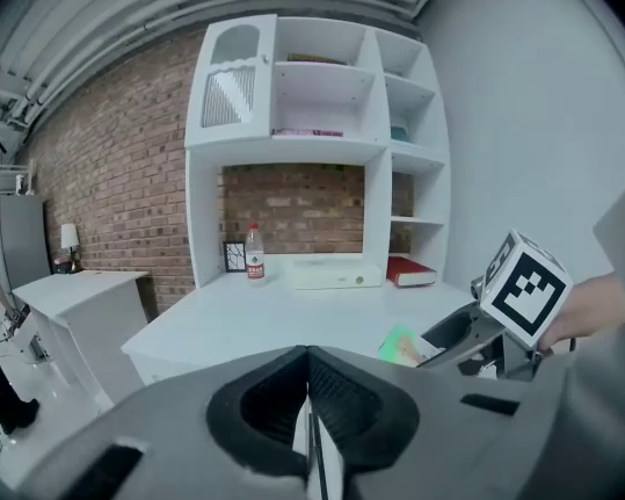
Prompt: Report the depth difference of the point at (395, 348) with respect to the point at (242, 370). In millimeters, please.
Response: 112 millimeters

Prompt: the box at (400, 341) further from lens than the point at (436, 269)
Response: no

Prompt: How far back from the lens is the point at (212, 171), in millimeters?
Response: 680 millimeters

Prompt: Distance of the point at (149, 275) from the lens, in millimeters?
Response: 838 millimeters

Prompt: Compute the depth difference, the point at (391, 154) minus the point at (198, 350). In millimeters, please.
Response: 288 millimeters

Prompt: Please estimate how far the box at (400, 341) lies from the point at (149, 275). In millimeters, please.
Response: 1306 millimeters

